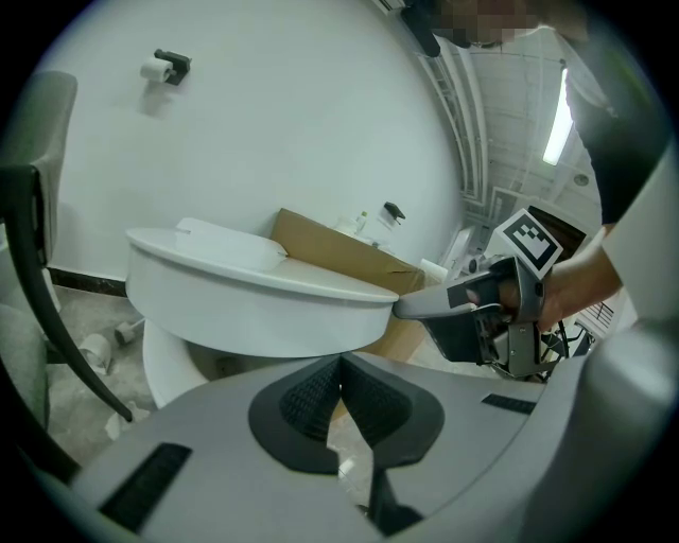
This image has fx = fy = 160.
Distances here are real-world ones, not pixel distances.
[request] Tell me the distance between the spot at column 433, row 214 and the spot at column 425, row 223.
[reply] 0.8 feet
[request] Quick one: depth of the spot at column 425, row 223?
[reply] 6.7 feet
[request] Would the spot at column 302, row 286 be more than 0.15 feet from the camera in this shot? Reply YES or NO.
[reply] YES
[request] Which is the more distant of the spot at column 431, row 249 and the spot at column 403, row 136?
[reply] the spot at column 431, row 249
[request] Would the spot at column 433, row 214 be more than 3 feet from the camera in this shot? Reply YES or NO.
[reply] YES
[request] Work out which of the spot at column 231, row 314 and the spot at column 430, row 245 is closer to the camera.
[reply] the spot at column 231, row 314
